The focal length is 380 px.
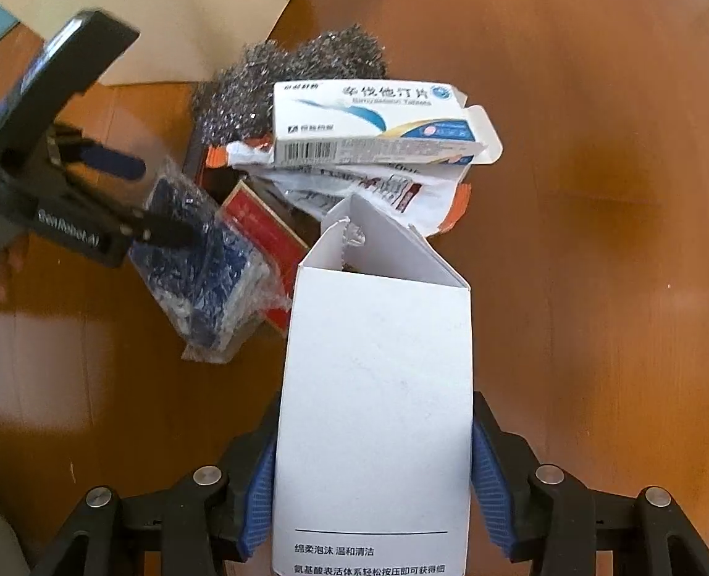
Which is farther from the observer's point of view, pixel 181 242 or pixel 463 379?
pixel 181 242

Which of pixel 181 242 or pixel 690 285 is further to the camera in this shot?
pixel 690 285

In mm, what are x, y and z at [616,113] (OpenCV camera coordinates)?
(242, -170, 267)

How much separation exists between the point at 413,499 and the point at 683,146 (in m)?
0.41

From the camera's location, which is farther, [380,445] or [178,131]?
[178,131]

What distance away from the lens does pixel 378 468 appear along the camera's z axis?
0.293 ft

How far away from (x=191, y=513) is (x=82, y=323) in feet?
1.02

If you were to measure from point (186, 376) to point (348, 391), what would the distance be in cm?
21.9

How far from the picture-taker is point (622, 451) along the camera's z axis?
23.5 cm

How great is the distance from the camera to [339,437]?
92 mm

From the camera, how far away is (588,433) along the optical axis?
24.0cm

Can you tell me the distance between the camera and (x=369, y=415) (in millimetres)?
95

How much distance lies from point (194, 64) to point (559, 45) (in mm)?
352

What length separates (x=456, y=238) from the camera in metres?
0.27

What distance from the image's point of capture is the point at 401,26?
0.954ft

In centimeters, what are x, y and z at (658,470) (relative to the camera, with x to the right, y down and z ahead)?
(27.0, 16.3, 22.8)

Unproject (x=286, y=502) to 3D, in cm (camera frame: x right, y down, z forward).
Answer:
(-1.8, 5.3, 8.3)

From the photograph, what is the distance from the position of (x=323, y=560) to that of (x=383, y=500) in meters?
0.02

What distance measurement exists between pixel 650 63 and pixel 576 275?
0.961ft

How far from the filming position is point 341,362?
0.10m

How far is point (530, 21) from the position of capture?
284mm

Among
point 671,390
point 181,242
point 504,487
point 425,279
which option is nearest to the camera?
point 504,487

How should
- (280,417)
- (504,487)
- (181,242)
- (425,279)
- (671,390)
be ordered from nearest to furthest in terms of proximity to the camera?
(504,487) < (280,417) < (425,279) < (181,242) < (671,390)
